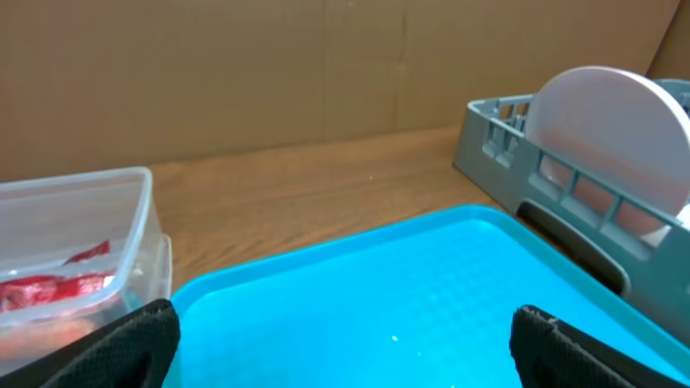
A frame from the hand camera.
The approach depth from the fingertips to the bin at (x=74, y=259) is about 9.5 in.
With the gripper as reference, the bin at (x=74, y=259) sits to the left.
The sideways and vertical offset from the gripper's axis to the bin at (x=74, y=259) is 11.8 in left and 6.3 in down.
